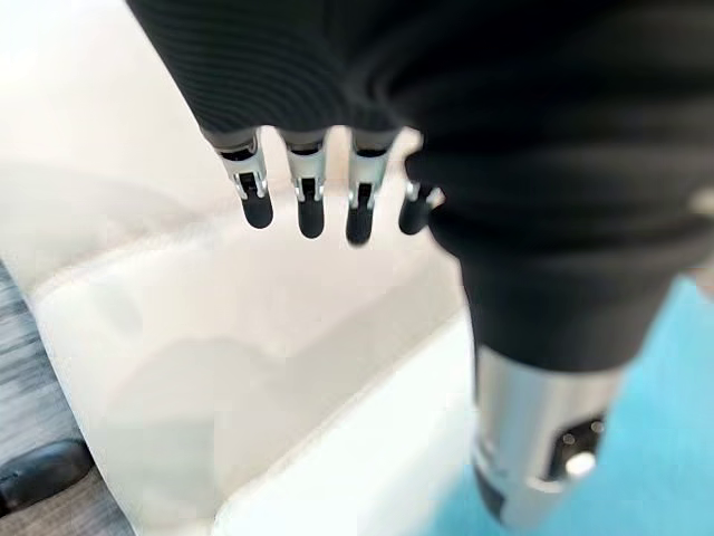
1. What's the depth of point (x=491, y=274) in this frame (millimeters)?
Around 64 millimeters
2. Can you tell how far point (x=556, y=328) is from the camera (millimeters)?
Around 63 millimeters
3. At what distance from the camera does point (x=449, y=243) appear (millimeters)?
Around 68 millimeters
